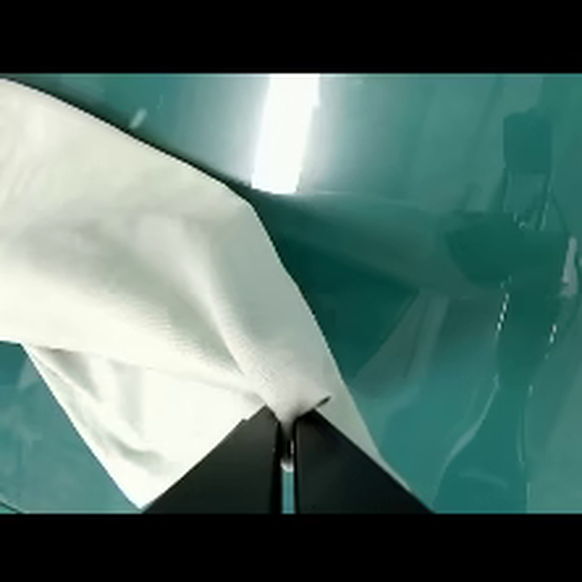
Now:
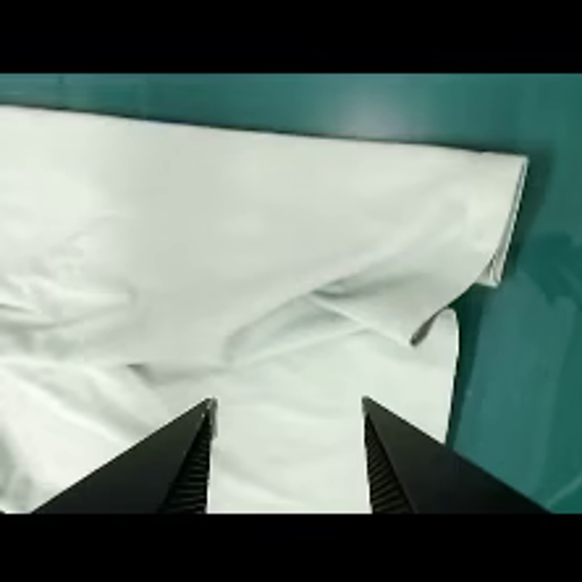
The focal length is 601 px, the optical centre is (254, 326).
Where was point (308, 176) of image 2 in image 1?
out of view
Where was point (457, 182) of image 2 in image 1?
out of view
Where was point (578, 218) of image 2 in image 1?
out of view
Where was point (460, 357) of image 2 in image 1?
out of view
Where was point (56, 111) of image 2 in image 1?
out of view
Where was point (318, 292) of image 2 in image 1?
out of view
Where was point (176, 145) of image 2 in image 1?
out of view
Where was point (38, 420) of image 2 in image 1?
out of view
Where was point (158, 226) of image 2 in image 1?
out of view
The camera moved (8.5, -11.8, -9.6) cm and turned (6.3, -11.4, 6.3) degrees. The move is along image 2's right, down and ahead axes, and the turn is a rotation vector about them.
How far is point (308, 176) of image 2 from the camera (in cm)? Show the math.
In image 1: out of view, so can't triangulate
Estimated depth ≈ 34.2 cm
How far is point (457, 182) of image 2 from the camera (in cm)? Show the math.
In image 1: out of view, so can't triangulate
Estimated depth ≈ 30.1 cm
